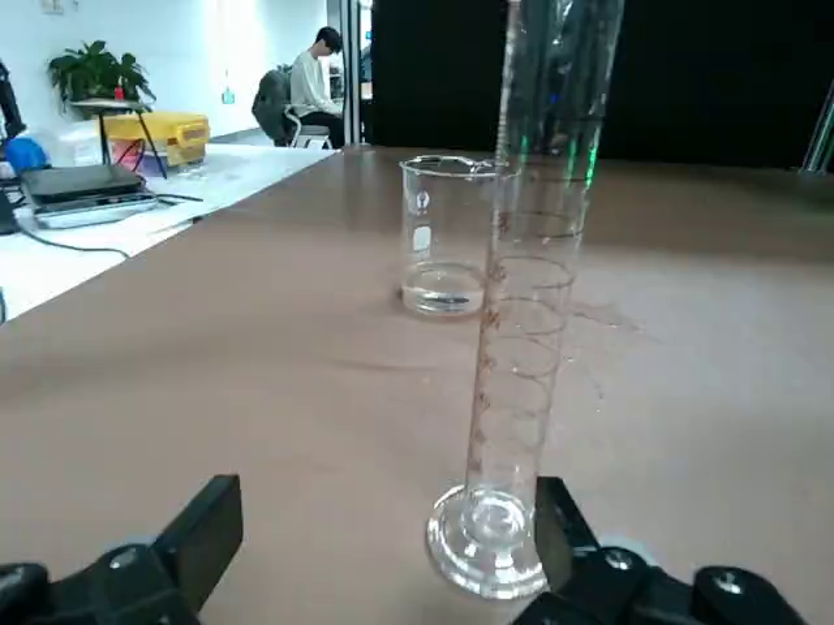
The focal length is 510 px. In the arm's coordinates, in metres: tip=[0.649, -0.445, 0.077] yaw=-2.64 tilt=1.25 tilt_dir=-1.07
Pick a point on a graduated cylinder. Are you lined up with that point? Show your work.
Graduated cylinder: pixel (517, 378)
Where the gripper would land if lowered straight down: below the image
Gap right in the image ≈ 0.041 m
Gap up in the image ≈ 0.031 m
Image right, in the arm's axes = (cos(yaw), sin(yaw)) = (cos(-2.64), sin(-2.64)) = (-0.877, -0.481)
Image up, in the arm's axes = (-sin(yaw), cos(yaw)) = (0.481, -0.877)
Move = gap right · image right + gap up · image up = 0.041 · (-0.877, -0.481) + 0.031 · (0.481, -0.877) = (-0.021, -0.047) m
New position = tip + move = (0.649, -0.445) + (-0.021, -0.047) = (0.628, -0.492) m
Length of the move = √((-0.021)² + (-0.047)²) = 0.051 m
Lined up (within 0.02 m)? 0.051 ≥ 0.02, so no
